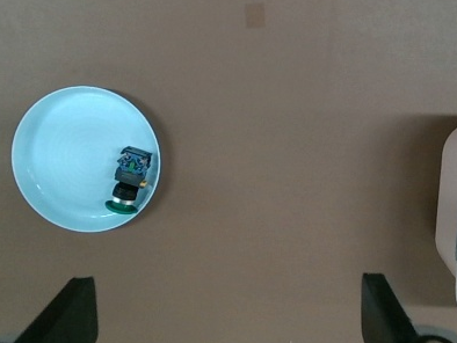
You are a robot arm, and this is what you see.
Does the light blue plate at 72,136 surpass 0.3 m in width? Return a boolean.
false
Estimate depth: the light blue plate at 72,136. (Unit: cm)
56.9 cm
